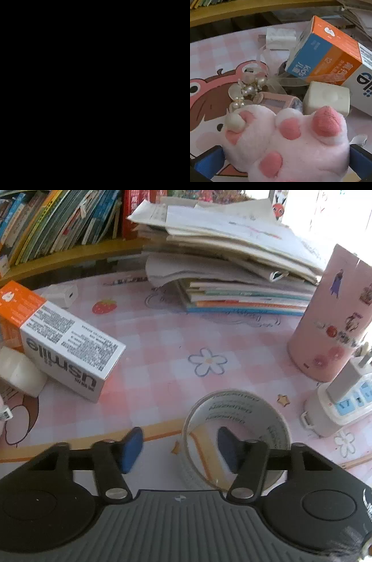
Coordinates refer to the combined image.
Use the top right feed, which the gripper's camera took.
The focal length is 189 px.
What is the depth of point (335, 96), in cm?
17.7
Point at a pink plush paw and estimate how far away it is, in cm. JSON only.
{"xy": [293, 141], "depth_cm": 12.3}
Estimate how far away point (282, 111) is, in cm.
13.5
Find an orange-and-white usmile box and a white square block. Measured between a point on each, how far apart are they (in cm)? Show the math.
Orange-and-white usmile box: at (349, 68), depth: about 17.3 cm
White square block: at (326, 98), depth: about 17.5 cm
Gap in the image plane: about 3.7 cm
Depth gap = 17.5 - 17.3 = 0.2 cm
Distance = sqrt(gap in the image plane^2 + depth gap^2) = sqrt(3.7^2 + 0.2^2) = 3.7 cm
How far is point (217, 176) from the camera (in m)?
0.17
